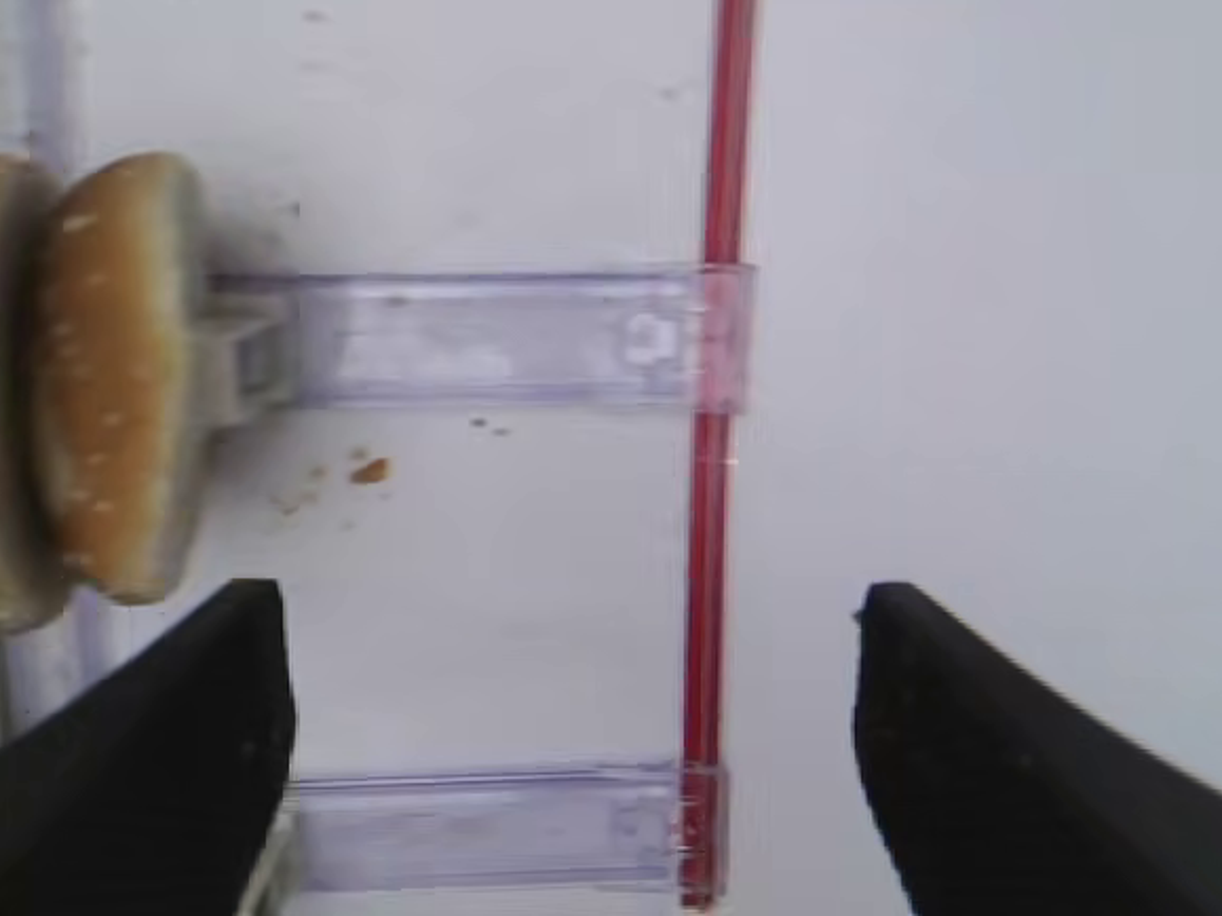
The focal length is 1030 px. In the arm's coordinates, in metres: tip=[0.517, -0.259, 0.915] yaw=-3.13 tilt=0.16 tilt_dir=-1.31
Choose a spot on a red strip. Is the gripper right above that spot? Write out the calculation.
Red strip: at (718, 433)
Where the gripper would land: (593, 376)
Error right in the picture ≈ 0.033 m
Error up in the picture ≈ -0.015 m
Picture right, in the arm's axes = (cos(yaw), sin(yaw)) = (cos(-3.13), sin(-3.13)) = (-1.000, -0.012)
Picture up, in the arm's axes = (-sin(yaw), cos(yaw)) = (0.012, -1.000)
Move = error right × picture right + error up × picture up = 0.033 × (-1.000, -0.012) + (-0.015) × (0.012, -1.000) = (-0.033, 0.015) m
New position = tip + move = (0.517, -0.259) + (-0.033, 0.015) = (0.484, -0.244) m
Distance to move = √((-0.033)² + 0.015²) = 0.036 m
Lined up (within 0.02 m)? 0.036 ≥ 0.02, so no
